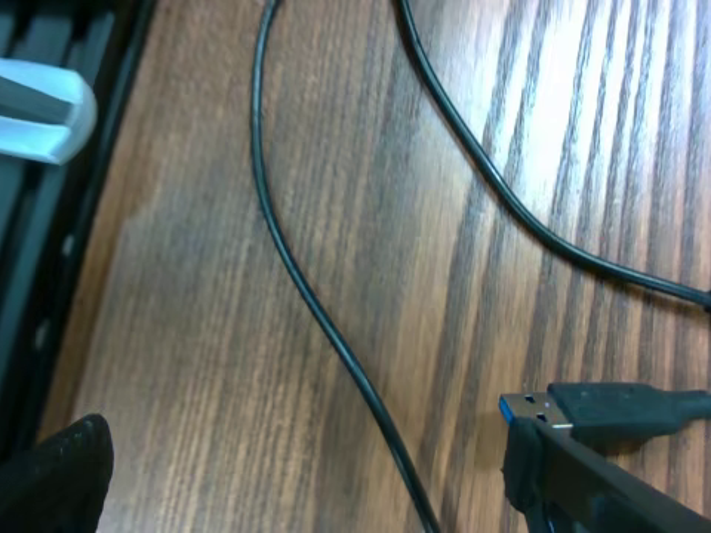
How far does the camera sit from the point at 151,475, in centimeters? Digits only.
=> 12.8
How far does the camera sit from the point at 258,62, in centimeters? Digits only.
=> 15.2
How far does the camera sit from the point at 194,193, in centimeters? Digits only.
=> 14.5
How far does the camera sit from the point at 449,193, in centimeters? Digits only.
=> 14.1
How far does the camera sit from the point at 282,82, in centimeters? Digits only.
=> 15.1
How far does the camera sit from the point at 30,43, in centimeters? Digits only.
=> 13.5
